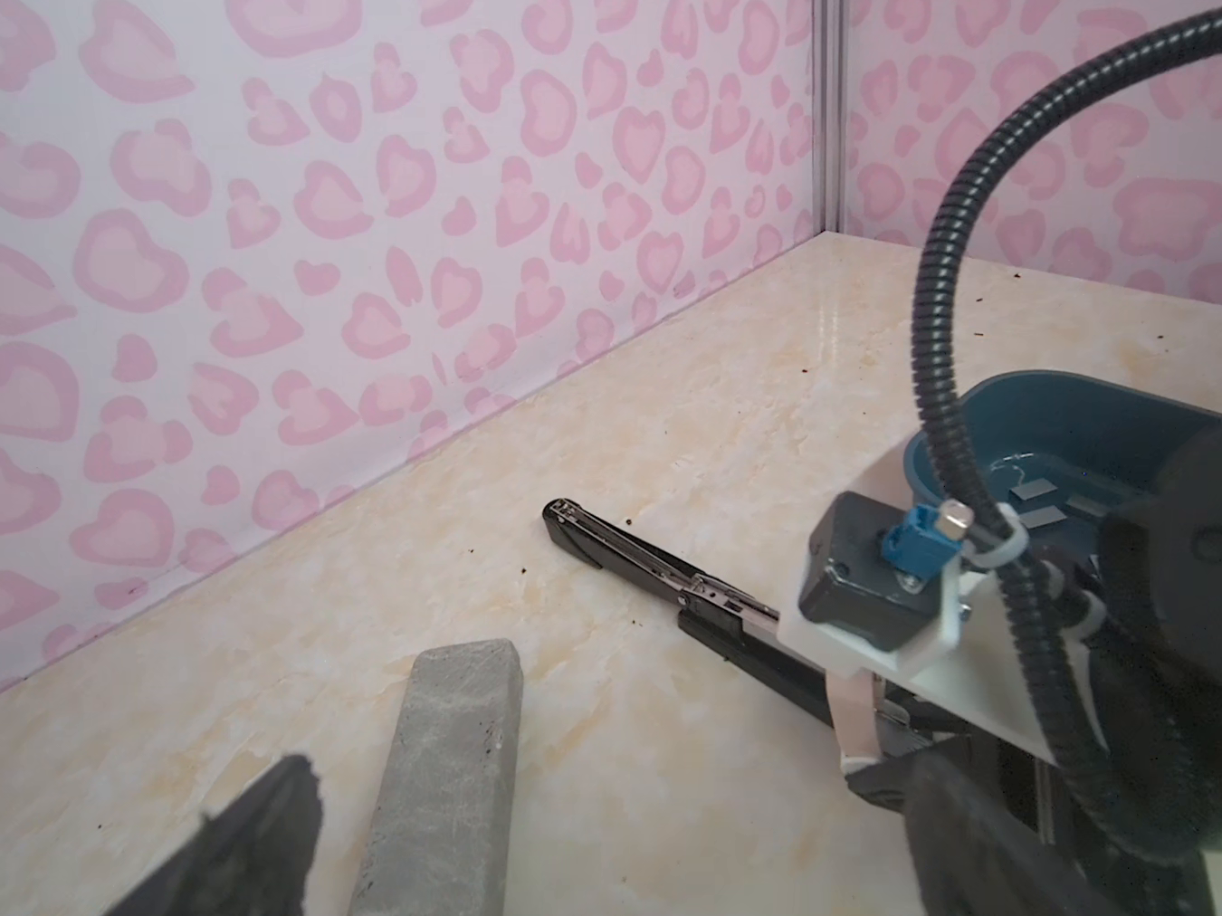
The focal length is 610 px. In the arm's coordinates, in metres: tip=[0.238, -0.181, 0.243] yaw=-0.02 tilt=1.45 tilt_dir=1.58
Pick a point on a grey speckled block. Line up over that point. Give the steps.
Grey speckled block: at (432, 879)
Going straight down, the gripper lands: below the image
Error right in the image ~ -0.121 m
Error up in the image ~ 0.080 m
Image right, in the arm's axes = (cos(yaw), sin(yaw)) = (cos(-0.02), sin(-0.02)) = (1.000, -0.020)
Image up, in the arm's axes = (-sin(yaw), cos(yaw)) = (0.020, 1.000)
Move = error right * image right + error up * image up = -0.121 * (1.000, -0.020) + 0.080 * (0.020, 1.000) = (-0.119, 0.082) m
Target = tip + move = (0.238, -0.181) + (-0.119, 0.082) = (0.119, -0.099) m
Distance to move = sqrt((-0.119)**2 + 0.082**2) = 0.145 m
Lined up already (within 0.02 m)? 0.145 >= 0.02, so no
